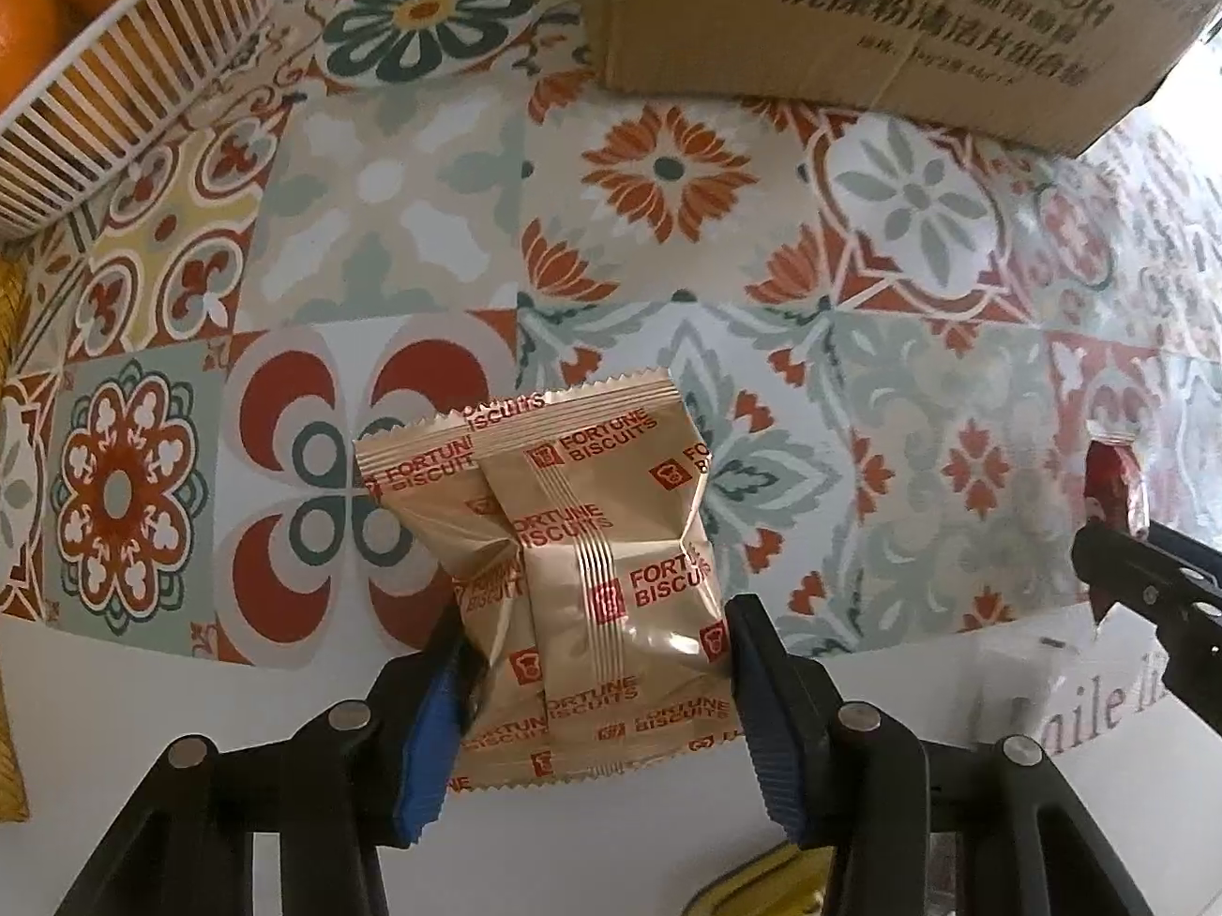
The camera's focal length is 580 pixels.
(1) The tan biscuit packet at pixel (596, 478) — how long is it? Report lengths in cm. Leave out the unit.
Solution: 7.5
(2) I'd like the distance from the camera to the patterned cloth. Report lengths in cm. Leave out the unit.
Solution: 15.9
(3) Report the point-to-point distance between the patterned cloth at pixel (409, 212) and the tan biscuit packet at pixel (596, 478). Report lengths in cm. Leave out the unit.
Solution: 11.3
